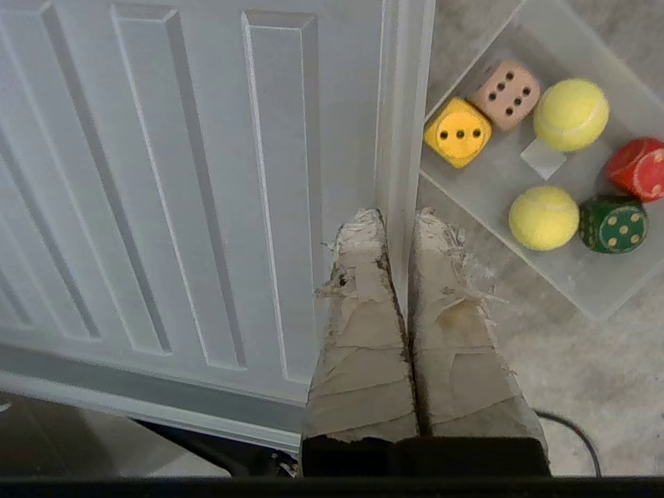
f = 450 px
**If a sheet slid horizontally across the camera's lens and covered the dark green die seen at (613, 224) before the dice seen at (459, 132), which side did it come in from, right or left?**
right

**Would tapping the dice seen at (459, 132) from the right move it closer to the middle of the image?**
yes

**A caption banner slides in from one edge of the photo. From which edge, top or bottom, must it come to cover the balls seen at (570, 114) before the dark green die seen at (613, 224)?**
top

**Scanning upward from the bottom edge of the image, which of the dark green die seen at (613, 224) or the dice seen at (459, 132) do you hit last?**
the dice

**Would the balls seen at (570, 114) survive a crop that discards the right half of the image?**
no

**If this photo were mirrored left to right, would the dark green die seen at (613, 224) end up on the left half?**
yes

